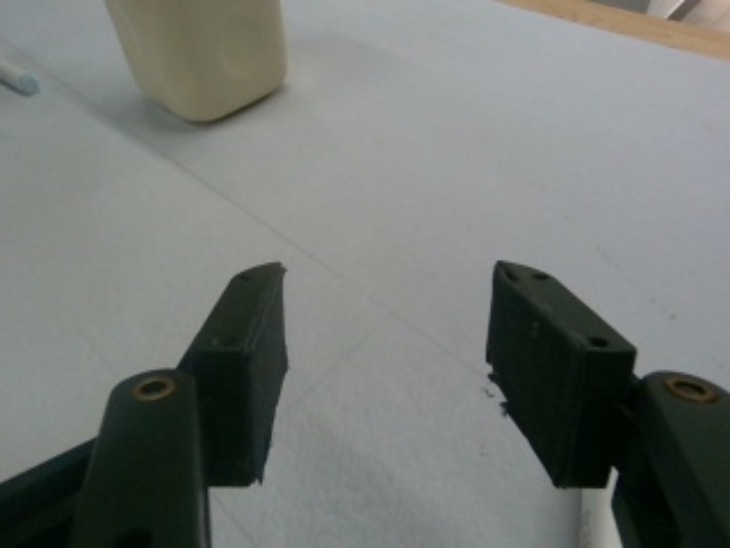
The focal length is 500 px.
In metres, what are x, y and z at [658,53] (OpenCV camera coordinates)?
(0.196, -0.147, 0.338)

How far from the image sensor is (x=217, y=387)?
7.3cm

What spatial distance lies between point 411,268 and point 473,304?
0.101 feet

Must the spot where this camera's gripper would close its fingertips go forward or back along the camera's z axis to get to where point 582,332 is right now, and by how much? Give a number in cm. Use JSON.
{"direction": "back", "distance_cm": 3.7}

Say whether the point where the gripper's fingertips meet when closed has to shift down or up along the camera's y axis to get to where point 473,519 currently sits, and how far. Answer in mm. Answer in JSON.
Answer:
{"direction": "down", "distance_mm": 67}

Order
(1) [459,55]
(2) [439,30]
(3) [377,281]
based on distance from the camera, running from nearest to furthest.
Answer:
(3) [377,281] < (1) [459,55] < (2) [439,30]

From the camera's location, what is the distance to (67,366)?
18.6 centimetres

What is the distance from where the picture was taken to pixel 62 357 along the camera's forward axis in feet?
0.621

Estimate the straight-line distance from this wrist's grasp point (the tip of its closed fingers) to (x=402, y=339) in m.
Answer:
0.082

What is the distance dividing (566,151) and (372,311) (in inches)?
5.84

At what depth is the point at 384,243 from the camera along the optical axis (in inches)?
8.91

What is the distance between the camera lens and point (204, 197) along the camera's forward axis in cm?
25.1

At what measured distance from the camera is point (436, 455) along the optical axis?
0.530 ft

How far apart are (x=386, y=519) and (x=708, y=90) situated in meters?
0.314

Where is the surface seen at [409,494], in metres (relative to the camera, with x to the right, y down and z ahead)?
(0.014, 0.068, 0.154)

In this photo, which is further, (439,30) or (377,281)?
(439,30)

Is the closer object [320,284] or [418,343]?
[418,343]

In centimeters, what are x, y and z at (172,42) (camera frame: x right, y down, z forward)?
(-10.0, -12.0, 25.1)

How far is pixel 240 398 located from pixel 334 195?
0.185 m

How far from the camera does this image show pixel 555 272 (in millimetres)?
213

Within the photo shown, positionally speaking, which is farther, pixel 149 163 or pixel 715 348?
pixel 149 163

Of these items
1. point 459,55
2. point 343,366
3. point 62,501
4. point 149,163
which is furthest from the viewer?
point 459,55

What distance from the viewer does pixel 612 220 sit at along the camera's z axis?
233mm

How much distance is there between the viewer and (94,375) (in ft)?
0.601

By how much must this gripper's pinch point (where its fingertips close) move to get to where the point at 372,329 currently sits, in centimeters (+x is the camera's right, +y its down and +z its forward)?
(-0.1, 1.6, 8.2)

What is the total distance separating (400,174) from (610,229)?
102 mm

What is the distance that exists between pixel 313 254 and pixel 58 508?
167 millimetres
